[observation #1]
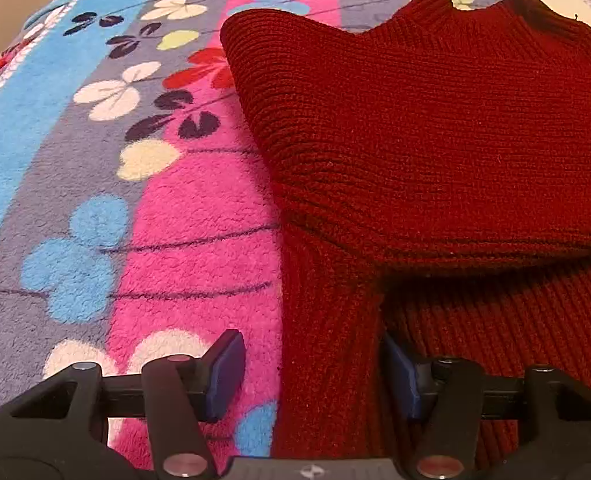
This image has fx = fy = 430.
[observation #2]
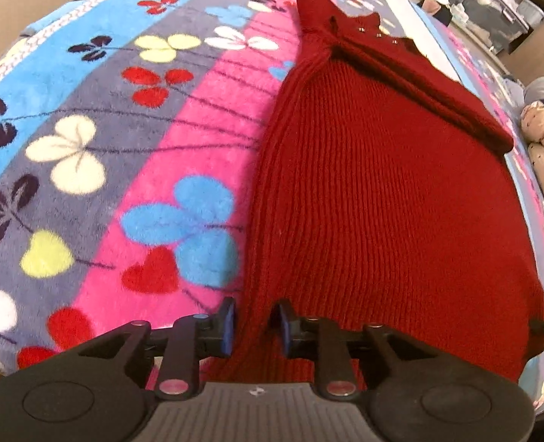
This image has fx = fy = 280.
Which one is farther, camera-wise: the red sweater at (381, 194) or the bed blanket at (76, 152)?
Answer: the red sweater
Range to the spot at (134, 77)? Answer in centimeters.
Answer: around 20.7 centimetres
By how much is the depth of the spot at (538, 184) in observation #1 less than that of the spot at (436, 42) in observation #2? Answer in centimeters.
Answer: 55.2 centimetres
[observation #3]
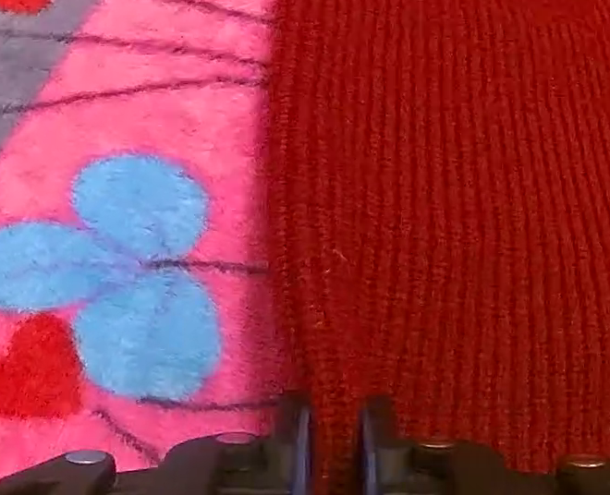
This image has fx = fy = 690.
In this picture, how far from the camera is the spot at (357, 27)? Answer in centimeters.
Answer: around 23.6 centimetres
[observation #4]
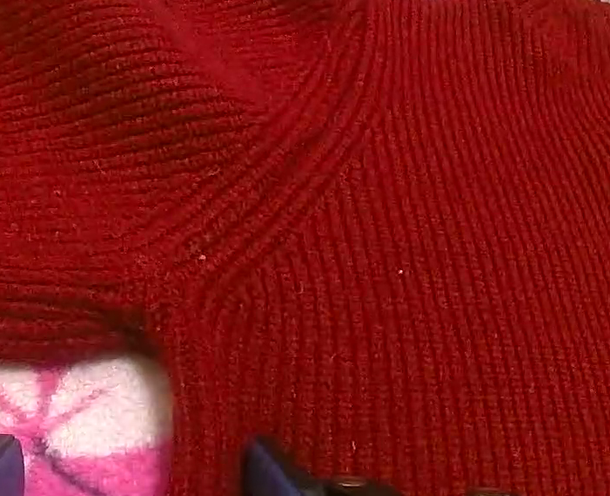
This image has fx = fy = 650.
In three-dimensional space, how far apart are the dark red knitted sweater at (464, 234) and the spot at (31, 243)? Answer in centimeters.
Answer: around 13.7 centimetres
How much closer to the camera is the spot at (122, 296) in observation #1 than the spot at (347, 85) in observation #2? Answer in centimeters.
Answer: 10.4 centimetres
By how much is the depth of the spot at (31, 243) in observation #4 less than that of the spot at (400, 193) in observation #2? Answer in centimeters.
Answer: 7.8 centimetres
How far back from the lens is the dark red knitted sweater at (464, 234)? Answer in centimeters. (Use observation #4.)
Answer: around 21.3 centimetres
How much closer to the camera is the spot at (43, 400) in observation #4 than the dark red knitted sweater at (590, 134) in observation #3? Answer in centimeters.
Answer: 6.3 centimetres
